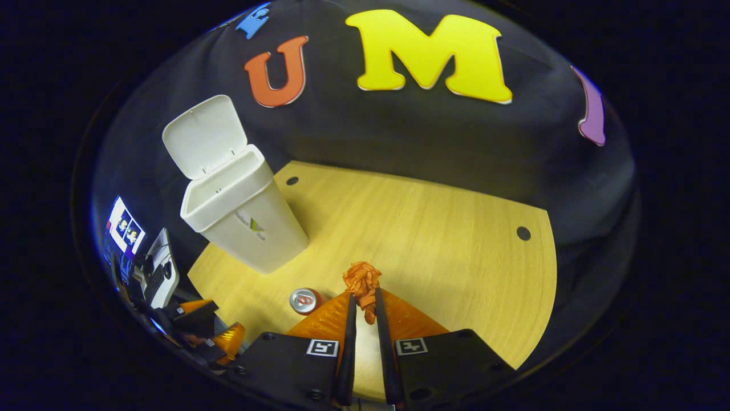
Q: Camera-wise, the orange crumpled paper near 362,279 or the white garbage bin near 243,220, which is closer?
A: the orange crumpled paper
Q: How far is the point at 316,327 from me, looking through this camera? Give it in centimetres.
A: 8.2 centimetres
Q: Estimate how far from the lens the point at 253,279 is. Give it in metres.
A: 0.395 metres
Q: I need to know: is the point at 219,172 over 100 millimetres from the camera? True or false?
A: true
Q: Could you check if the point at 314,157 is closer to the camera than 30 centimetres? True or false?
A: false
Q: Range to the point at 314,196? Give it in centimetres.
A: 58.0 centimetres
